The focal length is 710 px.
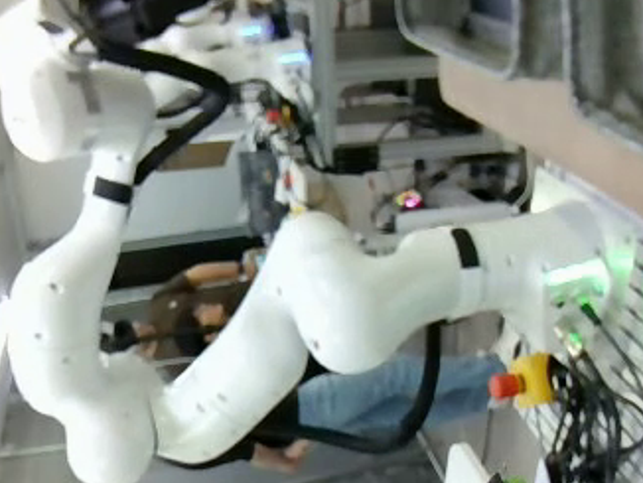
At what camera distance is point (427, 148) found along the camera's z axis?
248.7cm

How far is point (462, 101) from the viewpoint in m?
0.896

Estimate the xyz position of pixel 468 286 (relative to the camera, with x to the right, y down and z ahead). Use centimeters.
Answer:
(17.2, 5.1, 83.3)

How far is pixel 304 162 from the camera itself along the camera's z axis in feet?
8.113

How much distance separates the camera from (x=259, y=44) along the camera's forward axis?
228.6 cm

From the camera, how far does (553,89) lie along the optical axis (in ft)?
2.244

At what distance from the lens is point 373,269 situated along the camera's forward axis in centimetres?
80.0

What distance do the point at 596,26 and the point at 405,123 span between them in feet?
6.757

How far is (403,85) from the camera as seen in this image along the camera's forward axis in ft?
9.244

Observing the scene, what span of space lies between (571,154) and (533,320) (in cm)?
28.1

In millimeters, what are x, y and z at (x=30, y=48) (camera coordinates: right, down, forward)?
(-281, -196, 657)

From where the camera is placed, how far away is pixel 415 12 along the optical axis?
83.3 cm

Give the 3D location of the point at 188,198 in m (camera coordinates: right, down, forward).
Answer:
(-0.931, -0.314, 5.035)

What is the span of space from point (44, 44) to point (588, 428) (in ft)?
2.680

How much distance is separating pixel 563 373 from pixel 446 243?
291 millimetres

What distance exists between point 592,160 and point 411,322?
0.278 meters

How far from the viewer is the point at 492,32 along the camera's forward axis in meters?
0.772
